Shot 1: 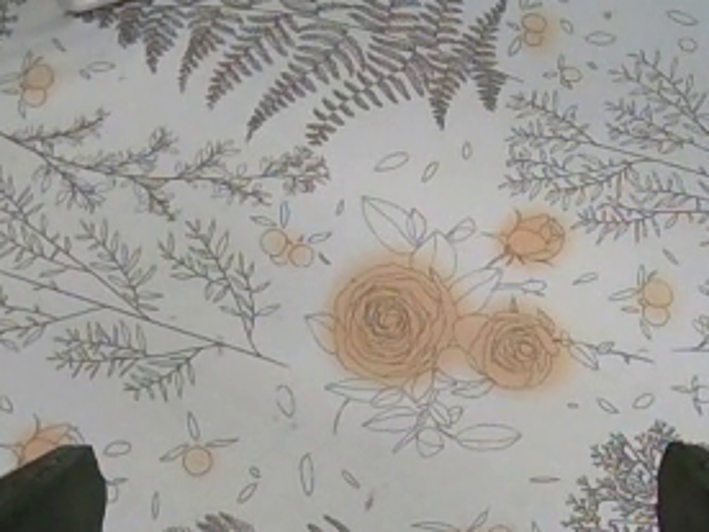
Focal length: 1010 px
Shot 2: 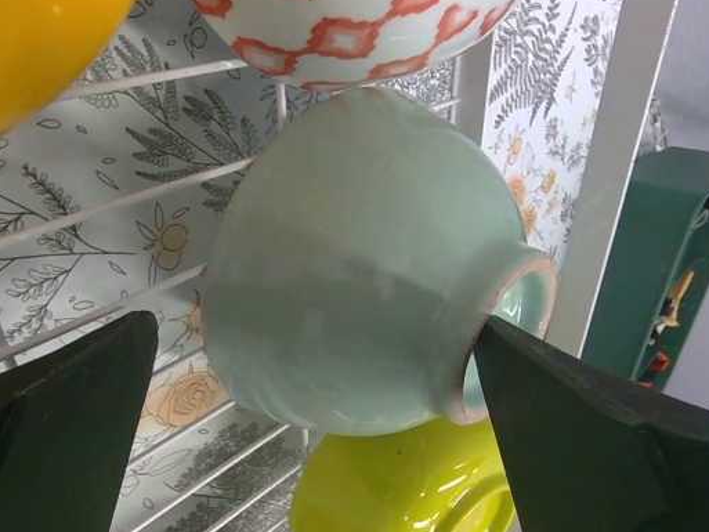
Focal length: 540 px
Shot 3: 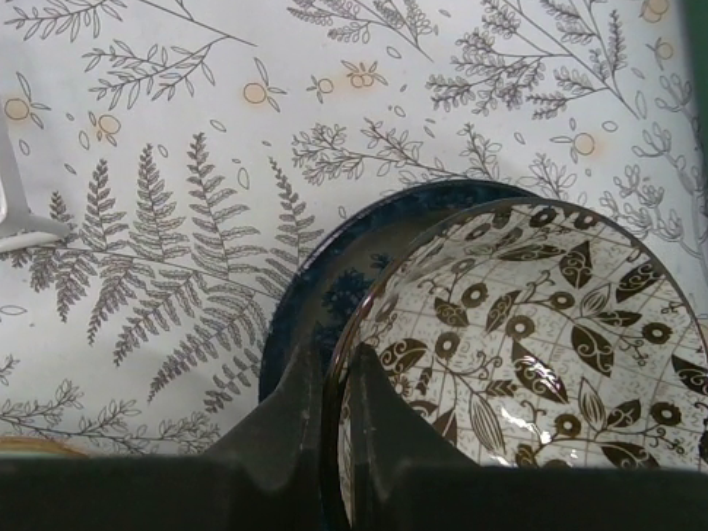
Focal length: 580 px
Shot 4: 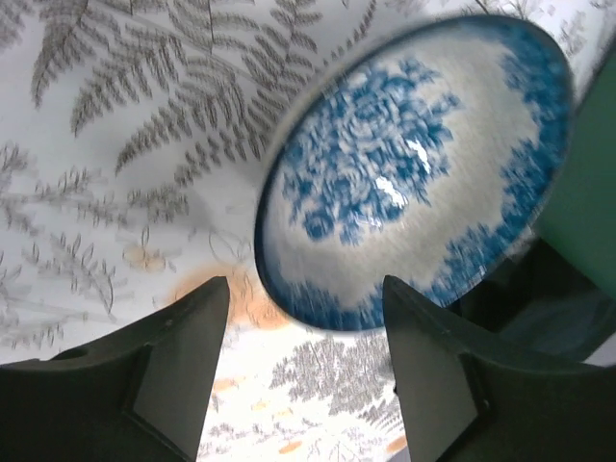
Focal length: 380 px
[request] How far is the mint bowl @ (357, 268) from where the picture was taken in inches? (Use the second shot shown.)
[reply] Seen from the camera, the mint bowl @ (357, 268) lies at a depth of 5.2 in.
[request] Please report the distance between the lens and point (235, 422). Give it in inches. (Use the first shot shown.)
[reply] Point (235, 422) has a depth from the camera of 12.6 in.
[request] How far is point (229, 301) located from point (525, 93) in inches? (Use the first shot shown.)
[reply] The real-world distance between point (229, 301) and point (525, 93) is approximately 5.0 in.
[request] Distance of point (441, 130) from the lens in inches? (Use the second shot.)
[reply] The range from the camera to point (441, 130) is 6.0 in.
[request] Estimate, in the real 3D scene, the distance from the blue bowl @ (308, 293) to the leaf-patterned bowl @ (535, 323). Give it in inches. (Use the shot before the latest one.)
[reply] Taking depth into account, the blue bowl @ (308, 293) and the leaf-patterned bowl @ (535, 323) are 2.9 in apart.
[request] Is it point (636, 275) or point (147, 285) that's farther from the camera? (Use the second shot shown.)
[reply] When point (636, 275) and point (147, 285) are compared by camera distance, the farther is point (636, 275).
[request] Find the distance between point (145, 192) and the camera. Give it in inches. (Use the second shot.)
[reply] Measured from the camera, point (145, 192) is 6.7 in away.
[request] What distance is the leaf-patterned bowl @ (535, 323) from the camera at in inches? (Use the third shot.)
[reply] The leaf-patterned bowl @ (535, 323) lies at roughly 7.1 in from the camera.
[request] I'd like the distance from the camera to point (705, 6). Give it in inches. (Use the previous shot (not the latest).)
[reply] Point (705, 6) sits 9.0 in from the camera.
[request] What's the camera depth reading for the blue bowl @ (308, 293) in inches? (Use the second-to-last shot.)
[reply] As far as I can tell, the blue bowl @ (308, 293) is 6.0 in from the camera.
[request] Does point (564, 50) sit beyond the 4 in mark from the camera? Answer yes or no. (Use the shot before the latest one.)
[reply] yes
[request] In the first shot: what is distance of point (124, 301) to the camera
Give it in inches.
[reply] In camera coordinates, point (124, 301) has a depth of 13.2 in.
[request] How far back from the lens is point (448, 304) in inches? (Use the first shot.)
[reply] Seen from the camera, point (448, 304) lies at a depth of 13.1 in.
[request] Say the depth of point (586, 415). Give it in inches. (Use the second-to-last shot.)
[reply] The distance from the camera to point (586, 415) is 7.0 in.
